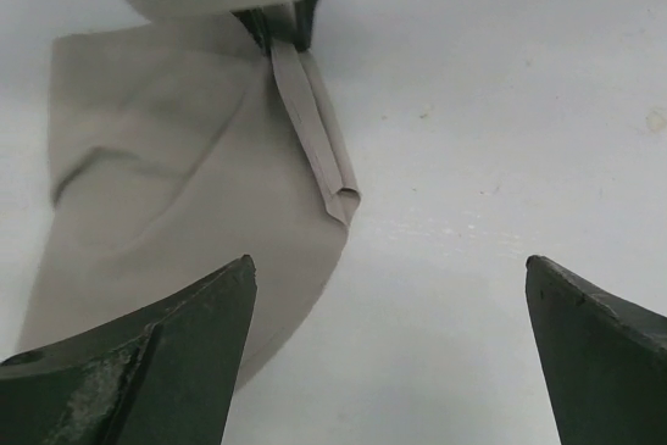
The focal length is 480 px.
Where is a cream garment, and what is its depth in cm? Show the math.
Location: (199, 155)
Edges: (51, 178), (353, 213)
Size in the image = √((353 − 51)² + (213 − 178)²) = 304 px
Physical size ≈ 15.2 cm
Depth = focal length × physical size ÷ size in the image = 480 × 15.2 ÷ 304 = 24.0 cm
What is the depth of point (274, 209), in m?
0.23
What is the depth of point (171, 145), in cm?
24.1
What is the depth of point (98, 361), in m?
0.07
